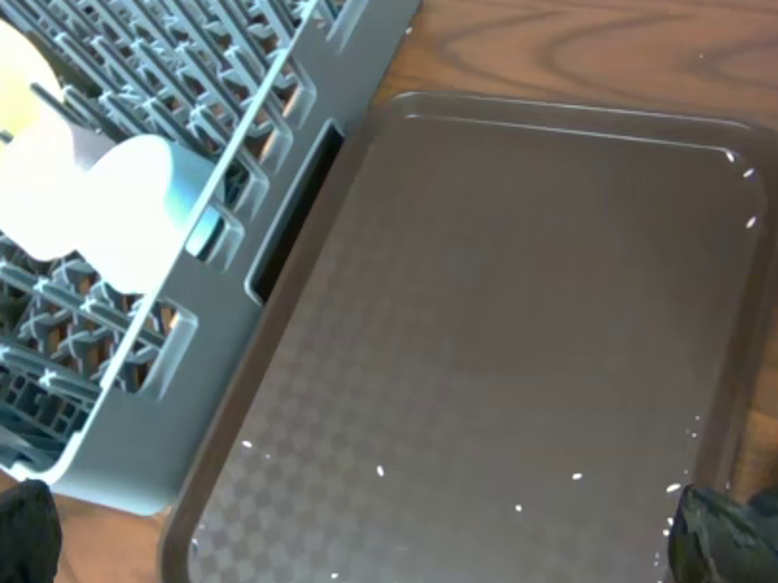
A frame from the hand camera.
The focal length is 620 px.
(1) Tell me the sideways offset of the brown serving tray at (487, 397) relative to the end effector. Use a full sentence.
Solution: Measured sideways from the fingers, the position of the brown serving tray at (487, 397) is 0.078 metres to the right.
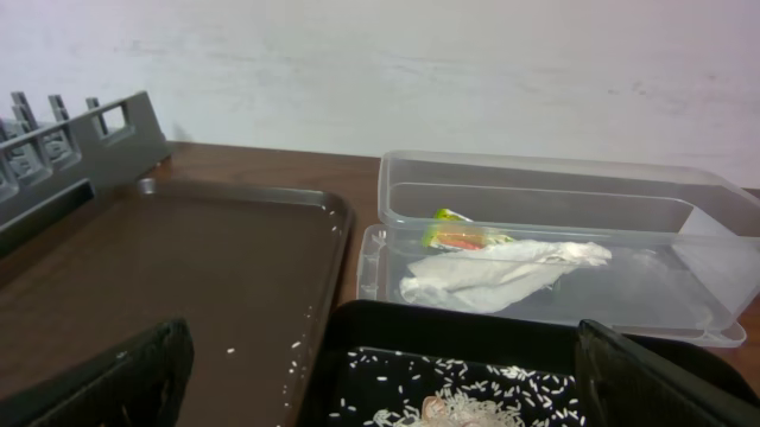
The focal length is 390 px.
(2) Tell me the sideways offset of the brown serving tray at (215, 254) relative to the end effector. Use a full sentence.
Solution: Measured sideways from the fingers, the position of the brown serving tray at (215, 254) is 0.162 metres to the left.
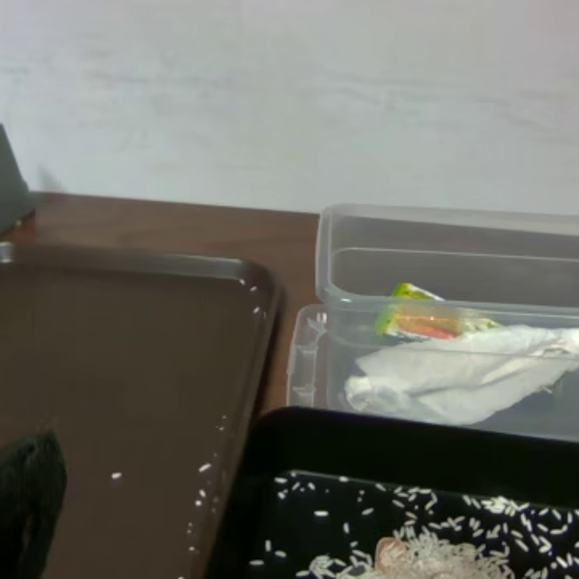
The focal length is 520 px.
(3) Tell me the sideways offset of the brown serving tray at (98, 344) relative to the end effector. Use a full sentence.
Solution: Measured sideways from the fingers, the position of the brown serving tray at (98, 344) is 0.159 metres to the left.
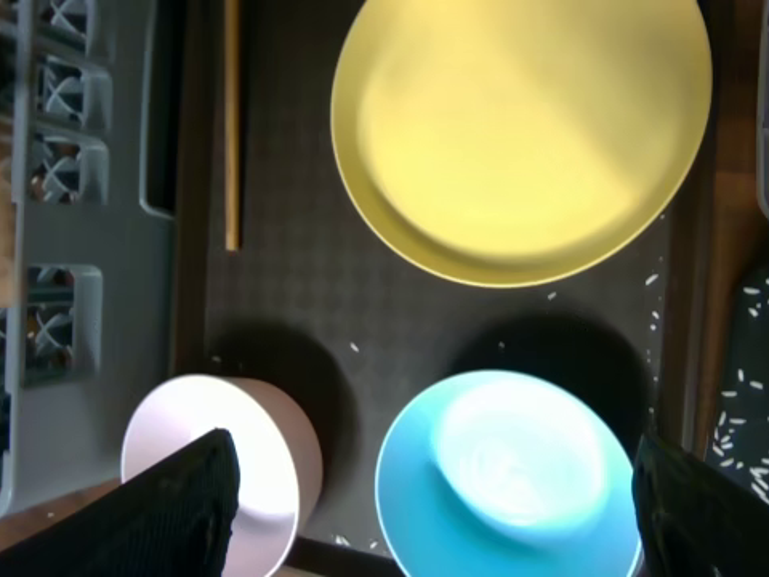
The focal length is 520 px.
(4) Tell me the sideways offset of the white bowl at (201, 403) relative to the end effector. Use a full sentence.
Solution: Measured sideways from the fingers, the position of the white bowl at (201, 403) is 0.135 metres to the left.
